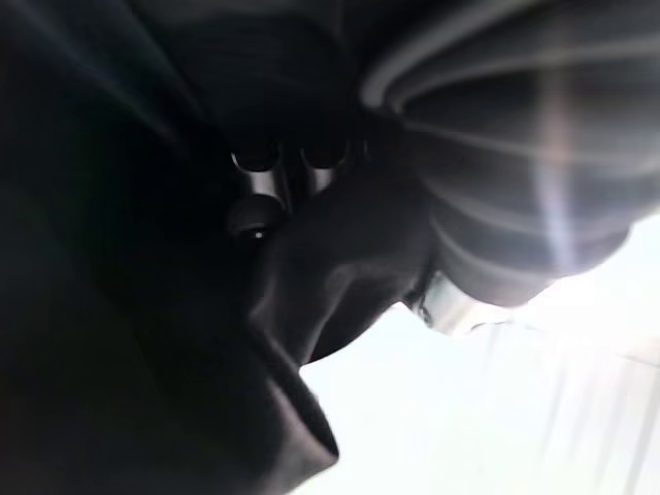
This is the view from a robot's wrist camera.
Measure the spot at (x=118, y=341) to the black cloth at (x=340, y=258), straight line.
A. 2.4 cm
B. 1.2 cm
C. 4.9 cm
C
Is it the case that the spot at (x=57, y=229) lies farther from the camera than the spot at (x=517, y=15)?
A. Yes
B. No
A
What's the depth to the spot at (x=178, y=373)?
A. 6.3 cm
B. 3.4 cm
A
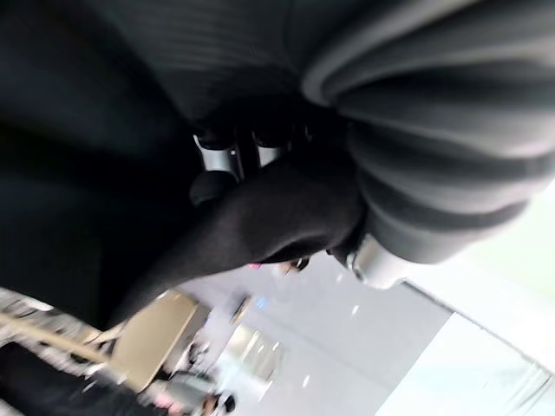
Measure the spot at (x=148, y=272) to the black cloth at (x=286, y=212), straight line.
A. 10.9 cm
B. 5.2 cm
B
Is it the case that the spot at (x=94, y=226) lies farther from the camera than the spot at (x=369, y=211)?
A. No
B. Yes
B
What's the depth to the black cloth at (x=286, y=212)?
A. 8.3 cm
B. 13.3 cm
A
